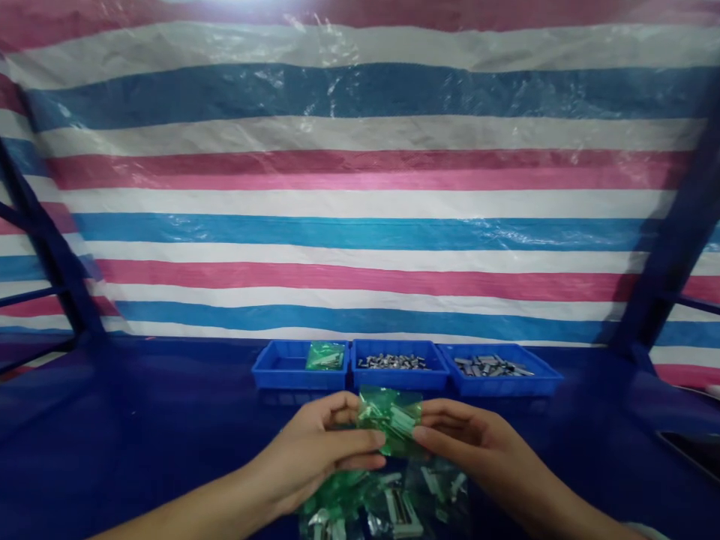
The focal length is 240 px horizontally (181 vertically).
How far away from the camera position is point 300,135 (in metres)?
0.348

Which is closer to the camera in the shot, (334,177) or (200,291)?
(334,177)

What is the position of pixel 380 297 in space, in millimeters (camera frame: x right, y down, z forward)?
(42, 78, 514)

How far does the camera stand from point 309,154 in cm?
36.5

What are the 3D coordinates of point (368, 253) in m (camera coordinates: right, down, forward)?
(0.014, -0.041, 0.448)

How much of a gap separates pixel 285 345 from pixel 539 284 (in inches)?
19.73

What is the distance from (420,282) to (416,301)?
59 mm

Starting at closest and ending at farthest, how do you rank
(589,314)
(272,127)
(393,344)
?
(272,127) < (393,344) < (589,314)

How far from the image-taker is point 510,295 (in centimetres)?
48.8

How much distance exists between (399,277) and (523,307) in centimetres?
26.4

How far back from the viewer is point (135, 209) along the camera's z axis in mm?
445

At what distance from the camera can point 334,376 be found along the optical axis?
360mm

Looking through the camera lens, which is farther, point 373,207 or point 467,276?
point 467,276

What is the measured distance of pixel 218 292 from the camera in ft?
1.697

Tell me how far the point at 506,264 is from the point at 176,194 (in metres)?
0.639

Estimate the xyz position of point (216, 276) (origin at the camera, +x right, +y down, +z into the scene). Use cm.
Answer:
(-31.4, 2.0, 50.8)

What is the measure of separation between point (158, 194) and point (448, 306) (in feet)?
2.101

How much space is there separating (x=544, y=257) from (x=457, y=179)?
0.247m

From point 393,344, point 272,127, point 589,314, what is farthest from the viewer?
point 589,314

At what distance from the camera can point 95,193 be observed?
433mm

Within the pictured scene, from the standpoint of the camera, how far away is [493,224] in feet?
1.425

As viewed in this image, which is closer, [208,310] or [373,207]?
[373,207]

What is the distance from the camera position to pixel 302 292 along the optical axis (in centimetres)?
51.6
